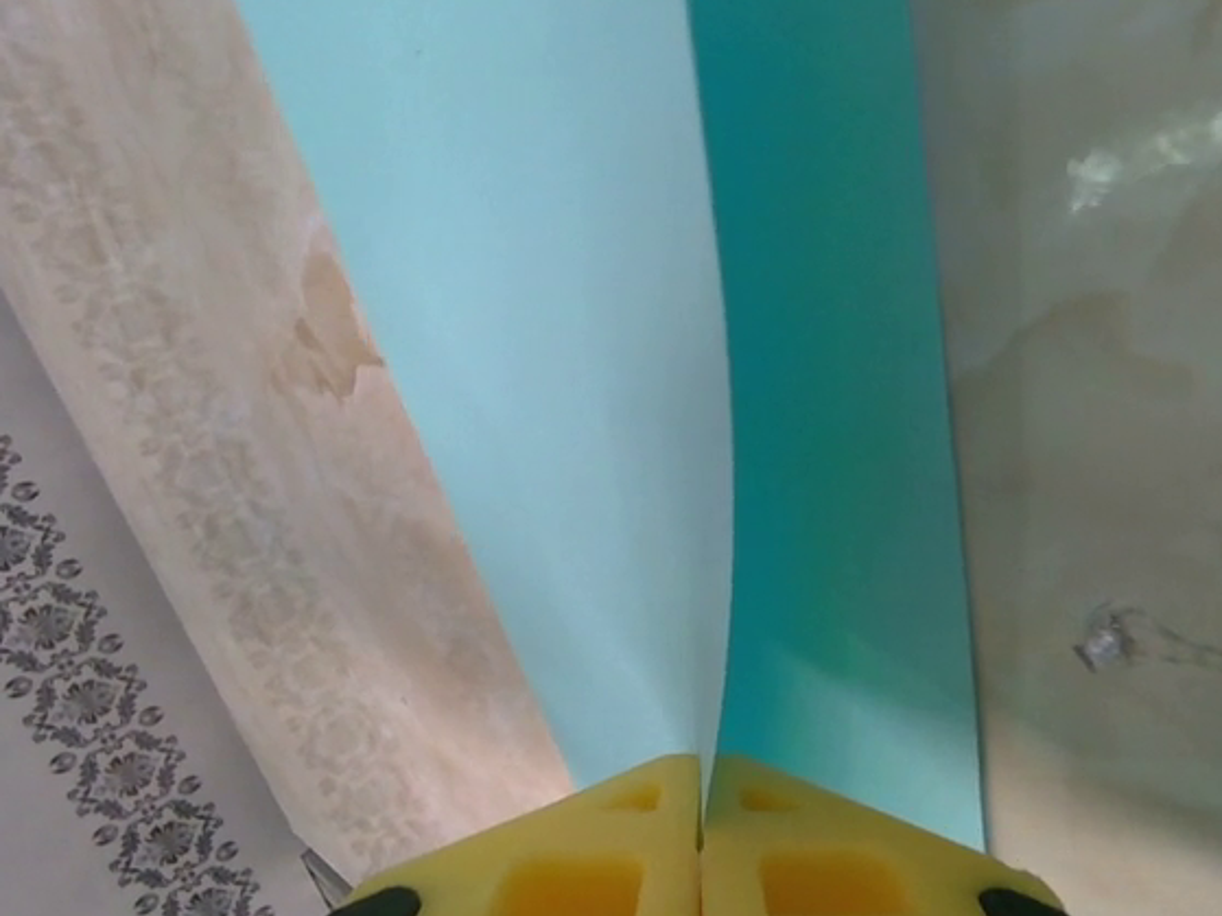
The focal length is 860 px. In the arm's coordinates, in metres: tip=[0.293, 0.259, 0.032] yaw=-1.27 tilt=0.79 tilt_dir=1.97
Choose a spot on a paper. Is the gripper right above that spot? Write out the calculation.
Paper: pixel (545, 331)
Spot straight below the gripper: (835, 688)
Error right in the image: about -0.052 m
Error up in the image: about 0.035 m
Image right, in the arm's axes = (cos(yaw), sin(yaw)) = (cos(-1.27), sin(-1.27)) = (0.296, -0.955)
Image up, in the arm's axes = (-sin(yaw), cos(yaw)) = (0.955, 0.296)
Move = error right * image right + error up * image up = -0.052 * (0.296, -0.955) + 0.035 * (0.955, 0.296) = (0.018, 0.060) m
Goal = tip + move = (0.293, 0.259) + (0.018, 0.060) = (0.311, 0.319) m
Length of the move = sqrt(0.018^2 + 0.060^2) = 0.063 m
Lined up (within 0.02 m)? 0.063 >= 0.02, so no
